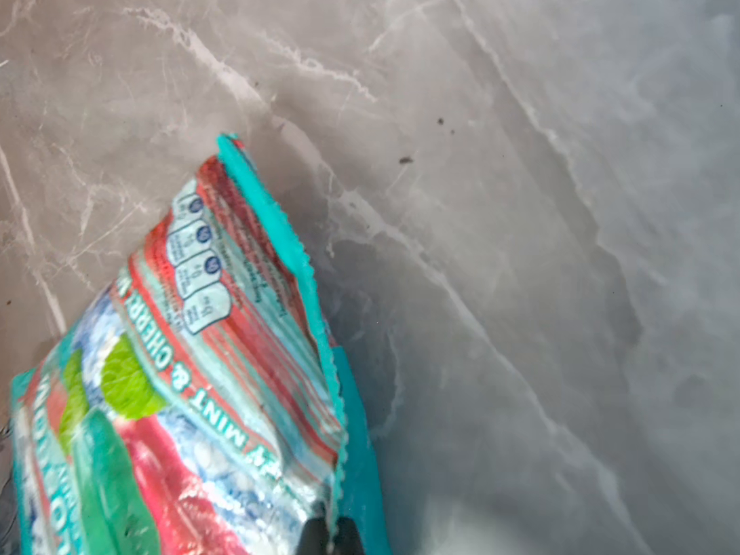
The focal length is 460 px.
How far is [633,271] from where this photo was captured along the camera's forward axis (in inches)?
3.87

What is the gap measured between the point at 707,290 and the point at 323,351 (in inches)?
2.96

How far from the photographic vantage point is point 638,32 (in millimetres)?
101

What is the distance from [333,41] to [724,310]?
11.2 centimetres

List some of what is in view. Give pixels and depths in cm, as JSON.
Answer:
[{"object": "teal packet", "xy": [186, 436], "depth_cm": 9.8}]

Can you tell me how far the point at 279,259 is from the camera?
10.8 cm

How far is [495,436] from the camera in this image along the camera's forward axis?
0.107 m

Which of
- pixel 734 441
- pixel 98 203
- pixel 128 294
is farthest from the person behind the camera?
pixel 98 203

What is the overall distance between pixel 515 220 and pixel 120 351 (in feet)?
0.329

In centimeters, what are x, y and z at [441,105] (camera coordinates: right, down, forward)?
(1.7, -4.1, 11.8)

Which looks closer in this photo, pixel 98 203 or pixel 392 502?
pixel 392 502

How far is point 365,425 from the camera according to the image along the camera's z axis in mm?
117

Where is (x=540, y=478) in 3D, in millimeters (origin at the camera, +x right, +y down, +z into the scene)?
(36, 41, 102)

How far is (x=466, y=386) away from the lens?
0.110 meters

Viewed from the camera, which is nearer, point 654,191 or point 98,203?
point 654,191

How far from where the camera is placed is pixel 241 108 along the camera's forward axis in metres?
0.147

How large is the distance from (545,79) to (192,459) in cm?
11.2

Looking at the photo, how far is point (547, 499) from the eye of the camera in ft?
0.333
